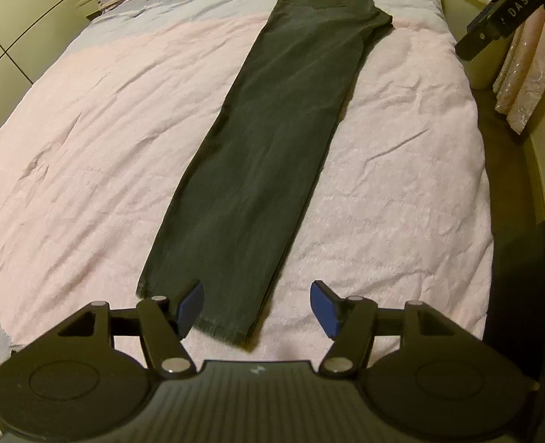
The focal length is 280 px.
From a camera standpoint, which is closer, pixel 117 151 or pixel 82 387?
pixel 82 387

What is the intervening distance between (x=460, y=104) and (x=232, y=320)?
1.415 ft

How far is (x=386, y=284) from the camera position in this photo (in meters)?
0.254

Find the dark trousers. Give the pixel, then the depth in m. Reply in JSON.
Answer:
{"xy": [274, 145], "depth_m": 0.337}

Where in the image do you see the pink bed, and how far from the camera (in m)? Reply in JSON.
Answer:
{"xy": [78, 138], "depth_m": 0.450}

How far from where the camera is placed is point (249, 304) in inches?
10.53

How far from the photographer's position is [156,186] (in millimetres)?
355

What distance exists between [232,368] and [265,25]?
1.980 ft

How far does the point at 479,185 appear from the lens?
272mm

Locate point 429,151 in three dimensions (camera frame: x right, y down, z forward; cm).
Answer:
(19.6, -8.8, 29.7)

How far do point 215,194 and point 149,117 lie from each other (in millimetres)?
228

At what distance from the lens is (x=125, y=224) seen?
340 millimetres

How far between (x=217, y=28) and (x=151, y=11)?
0.460m

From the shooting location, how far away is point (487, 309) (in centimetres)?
22.0

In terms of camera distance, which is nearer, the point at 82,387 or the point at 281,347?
the point at 82,387

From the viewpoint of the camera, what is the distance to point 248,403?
0.167 feet

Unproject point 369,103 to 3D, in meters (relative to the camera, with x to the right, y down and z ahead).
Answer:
(0.135, -0.164, 0.344)

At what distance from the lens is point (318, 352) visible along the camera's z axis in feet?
0.799

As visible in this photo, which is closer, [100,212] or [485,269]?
[485,269]
